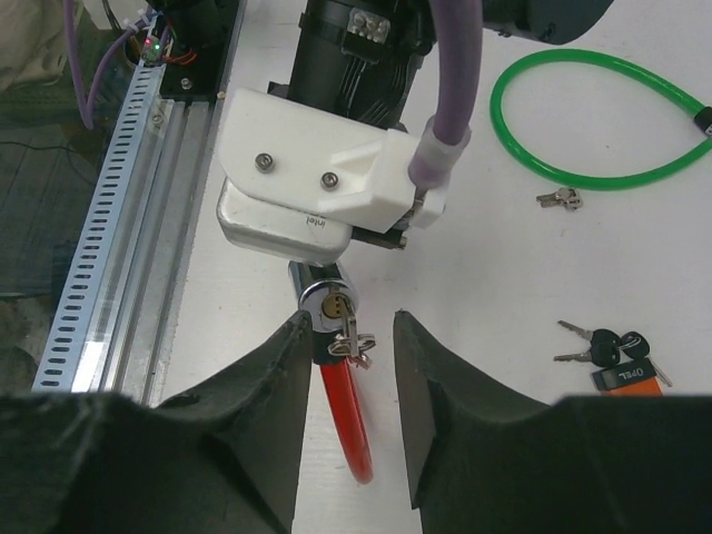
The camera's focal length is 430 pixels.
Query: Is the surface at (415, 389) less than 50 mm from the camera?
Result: No
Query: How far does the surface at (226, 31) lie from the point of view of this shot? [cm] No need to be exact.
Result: 55 cm
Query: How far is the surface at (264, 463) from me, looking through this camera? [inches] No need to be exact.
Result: 3 in
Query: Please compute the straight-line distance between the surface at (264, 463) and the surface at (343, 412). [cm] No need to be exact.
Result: 16 cm
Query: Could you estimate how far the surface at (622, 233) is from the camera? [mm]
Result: 422 mm
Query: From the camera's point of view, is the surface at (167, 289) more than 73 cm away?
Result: No
